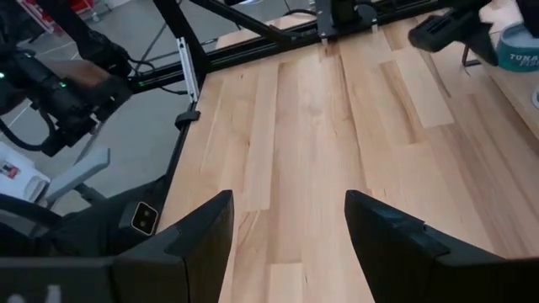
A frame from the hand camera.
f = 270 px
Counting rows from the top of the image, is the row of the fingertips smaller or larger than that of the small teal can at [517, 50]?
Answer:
Larger
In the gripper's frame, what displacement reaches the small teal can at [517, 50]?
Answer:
Right: 29.9 centimeters, then up: 5.7 centimeters, then forward: 26.5 centimeters
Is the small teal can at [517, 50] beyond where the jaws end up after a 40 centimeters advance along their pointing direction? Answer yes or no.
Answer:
No
